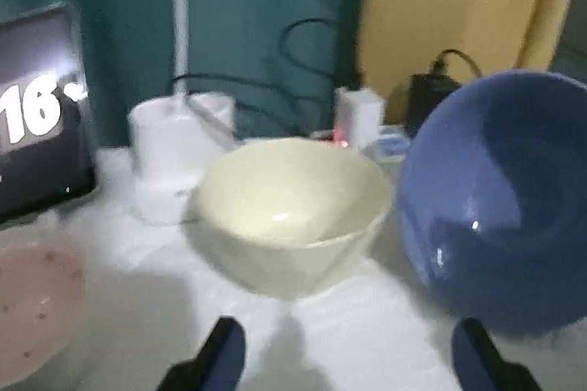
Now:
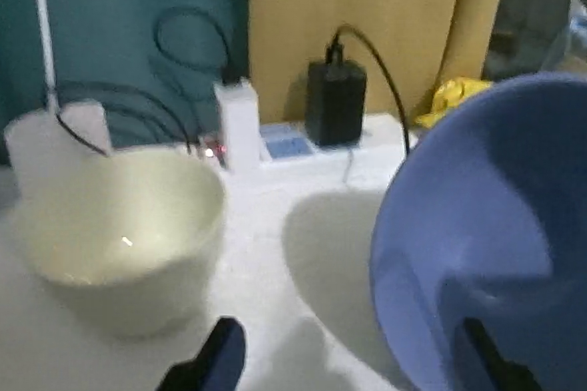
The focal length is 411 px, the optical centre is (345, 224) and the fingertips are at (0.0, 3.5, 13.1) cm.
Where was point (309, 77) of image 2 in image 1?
[412, 87]
